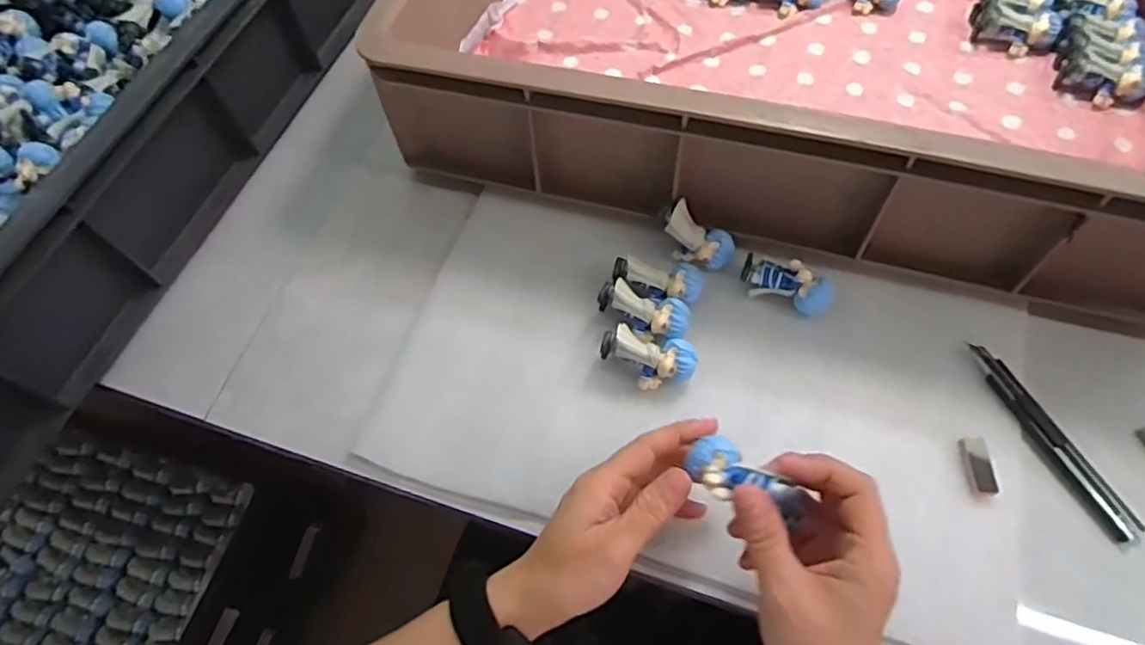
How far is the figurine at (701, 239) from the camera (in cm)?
47.5
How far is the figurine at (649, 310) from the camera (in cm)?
45.5
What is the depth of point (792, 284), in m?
0.443
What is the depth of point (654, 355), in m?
0.426
